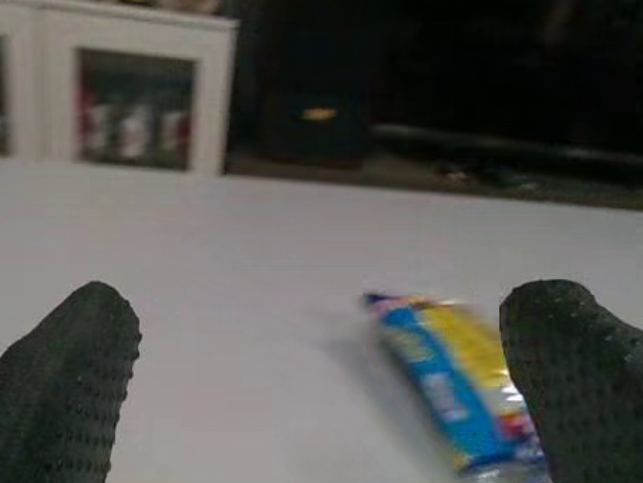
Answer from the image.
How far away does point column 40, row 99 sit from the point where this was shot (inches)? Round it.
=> 40 inches
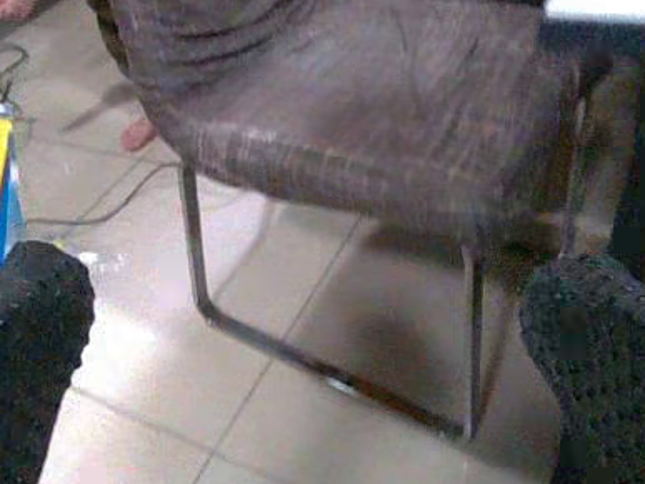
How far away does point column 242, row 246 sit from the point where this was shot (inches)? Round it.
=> 46 inches
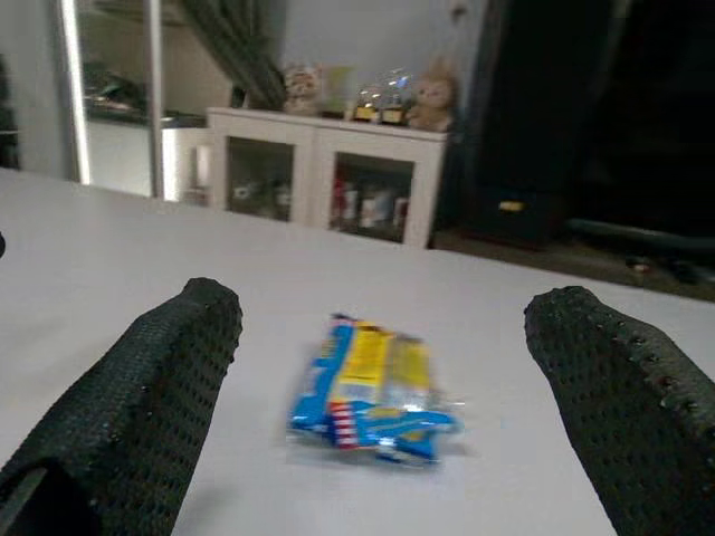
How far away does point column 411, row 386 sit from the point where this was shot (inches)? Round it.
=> 13 inches
